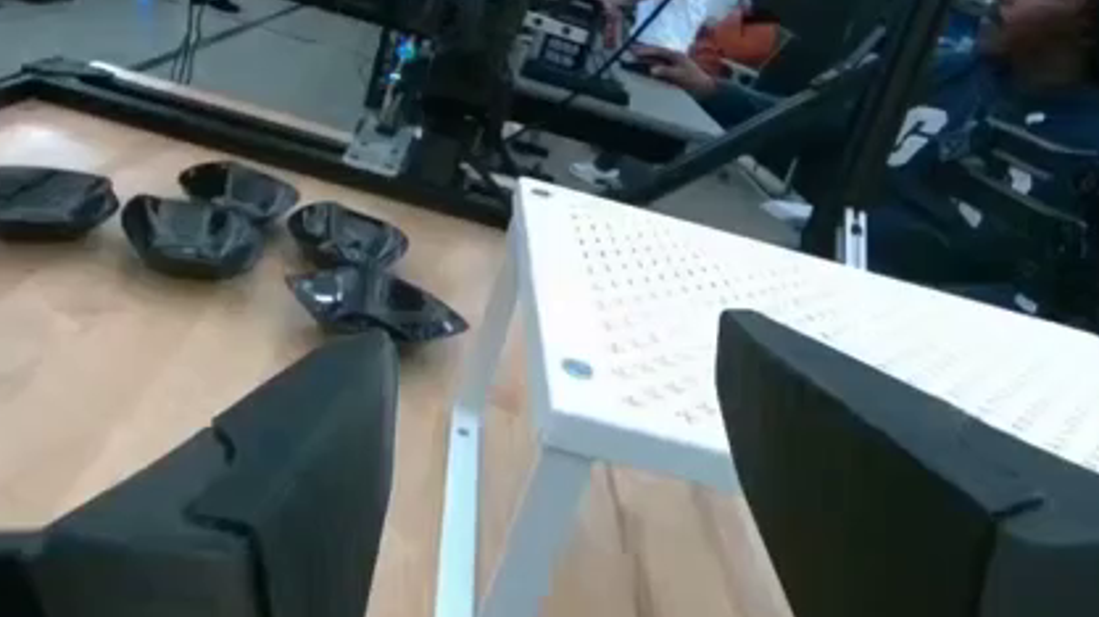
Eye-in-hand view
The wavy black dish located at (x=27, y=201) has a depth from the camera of 0.509 m.
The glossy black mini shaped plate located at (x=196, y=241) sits 0.515 m from the camera.
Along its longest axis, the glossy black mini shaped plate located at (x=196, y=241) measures 0.081 m.
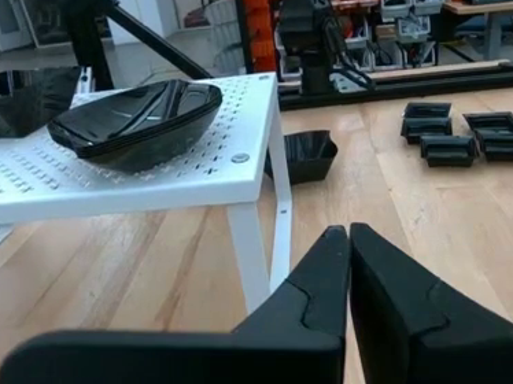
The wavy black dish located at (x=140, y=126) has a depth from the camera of 0.212 m.
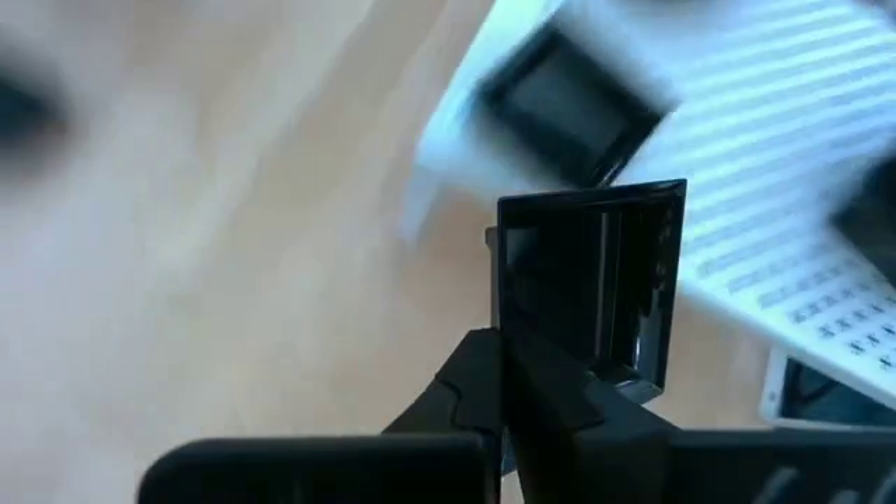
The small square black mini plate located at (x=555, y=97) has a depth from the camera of 0.188 m.
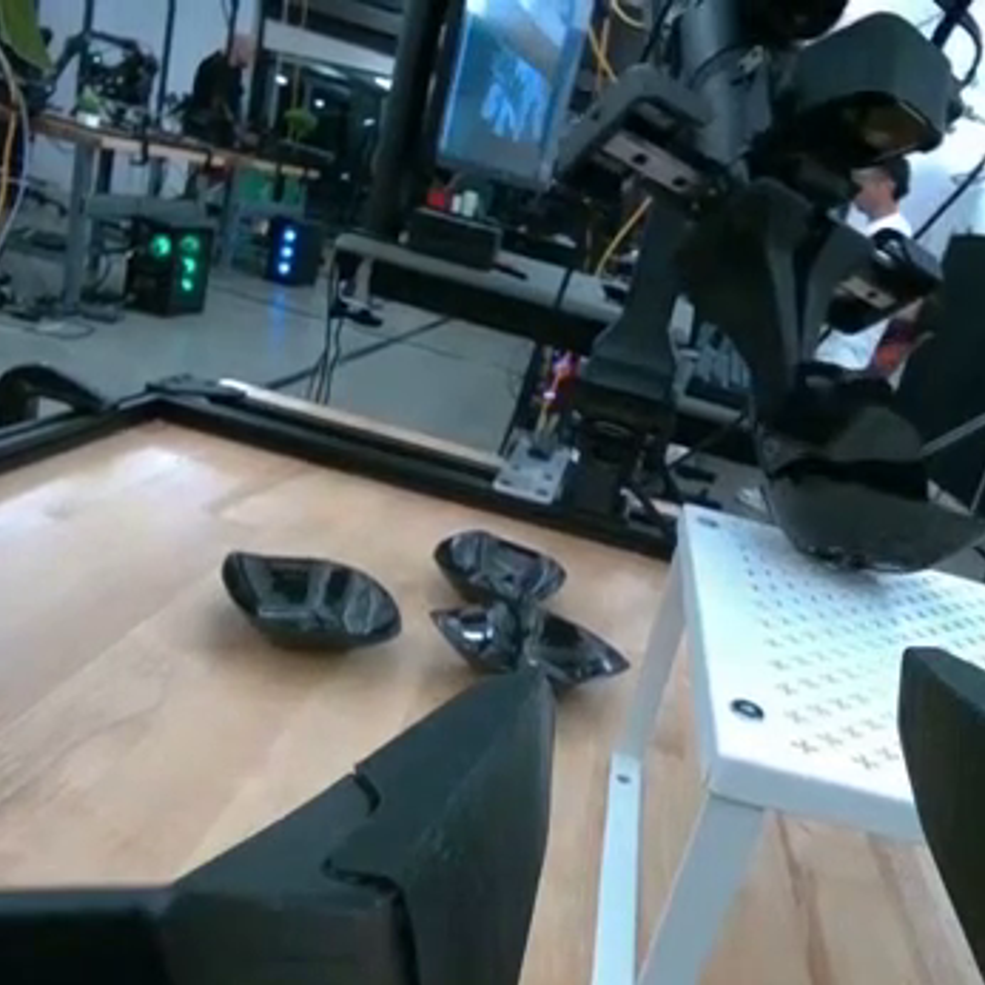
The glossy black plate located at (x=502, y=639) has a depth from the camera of 0.498 m.
